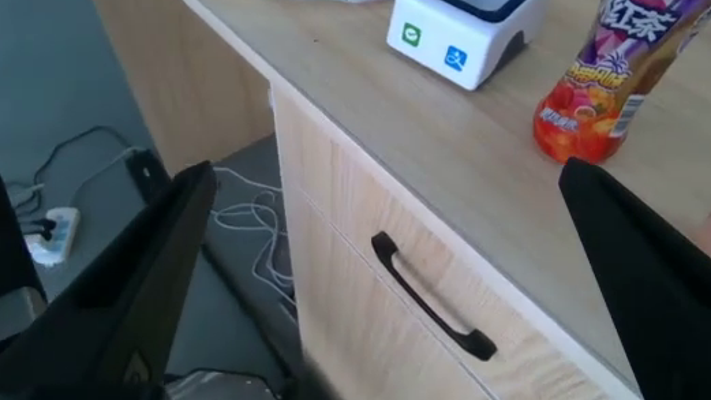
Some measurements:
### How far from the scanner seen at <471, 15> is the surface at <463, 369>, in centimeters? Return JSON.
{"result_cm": 28.3}

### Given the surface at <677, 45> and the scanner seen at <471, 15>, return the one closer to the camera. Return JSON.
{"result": "surface at <677, 45>"}

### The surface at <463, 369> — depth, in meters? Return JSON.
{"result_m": 0.369}

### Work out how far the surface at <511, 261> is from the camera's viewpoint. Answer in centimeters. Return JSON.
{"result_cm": 29.5}

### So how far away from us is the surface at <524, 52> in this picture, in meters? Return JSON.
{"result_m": 0.415}

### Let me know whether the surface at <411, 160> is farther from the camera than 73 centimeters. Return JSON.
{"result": false}

